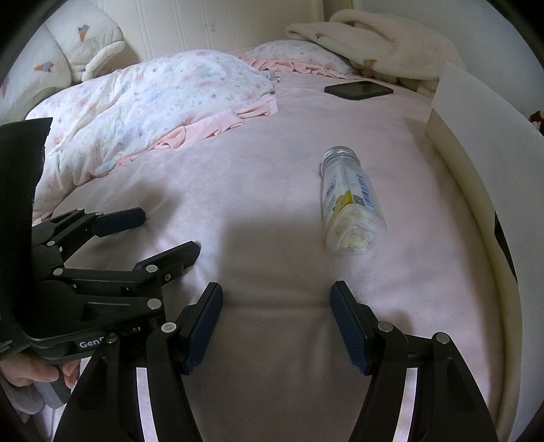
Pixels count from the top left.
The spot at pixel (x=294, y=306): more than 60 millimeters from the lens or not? Yes.
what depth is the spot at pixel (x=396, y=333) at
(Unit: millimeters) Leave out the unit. 60
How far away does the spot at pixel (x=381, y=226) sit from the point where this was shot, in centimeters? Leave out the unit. 10.2
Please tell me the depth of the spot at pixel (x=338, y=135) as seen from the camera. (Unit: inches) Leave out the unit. 8.2
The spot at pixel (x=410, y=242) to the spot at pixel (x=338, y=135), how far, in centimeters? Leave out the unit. 14.8
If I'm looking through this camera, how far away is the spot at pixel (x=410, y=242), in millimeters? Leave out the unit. 116
